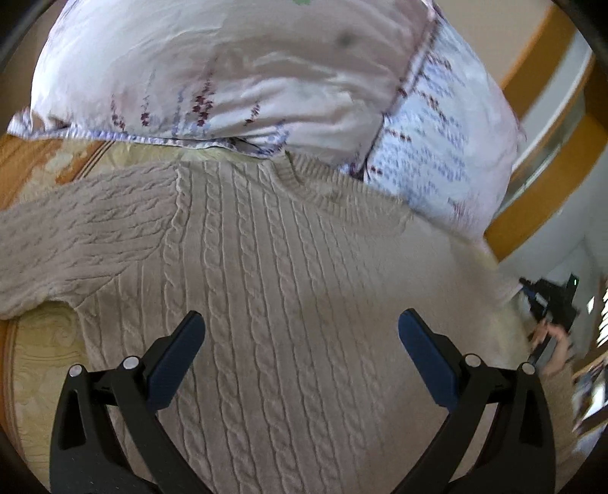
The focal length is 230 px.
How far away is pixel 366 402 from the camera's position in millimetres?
148

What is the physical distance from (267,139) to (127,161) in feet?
0.531

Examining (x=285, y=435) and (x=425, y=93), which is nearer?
(x=285, y=435)

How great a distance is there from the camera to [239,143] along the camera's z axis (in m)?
0.262

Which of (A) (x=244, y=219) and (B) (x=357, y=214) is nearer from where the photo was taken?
(A) (x=244, y=219)

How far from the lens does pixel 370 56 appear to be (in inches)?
8.06

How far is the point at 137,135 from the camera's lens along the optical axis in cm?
19.8

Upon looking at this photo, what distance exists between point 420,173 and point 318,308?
0.864 ft

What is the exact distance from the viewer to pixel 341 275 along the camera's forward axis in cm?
21.6

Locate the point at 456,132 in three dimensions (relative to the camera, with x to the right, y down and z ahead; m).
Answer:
(0.248, -0.188, 0.282)

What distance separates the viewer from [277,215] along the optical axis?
22.4 cm

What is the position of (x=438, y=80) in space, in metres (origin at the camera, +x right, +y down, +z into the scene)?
(0.209, -0.259, 0.244)

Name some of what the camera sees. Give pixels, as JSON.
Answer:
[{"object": "beige cable-knit sweater", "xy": [289, 289]}]

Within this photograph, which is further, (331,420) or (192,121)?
(192,121)

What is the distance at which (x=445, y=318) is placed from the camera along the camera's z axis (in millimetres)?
252

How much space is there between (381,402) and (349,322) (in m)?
0.076

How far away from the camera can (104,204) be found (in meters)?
0.148

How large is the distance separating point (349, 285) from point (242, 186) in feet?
0.465
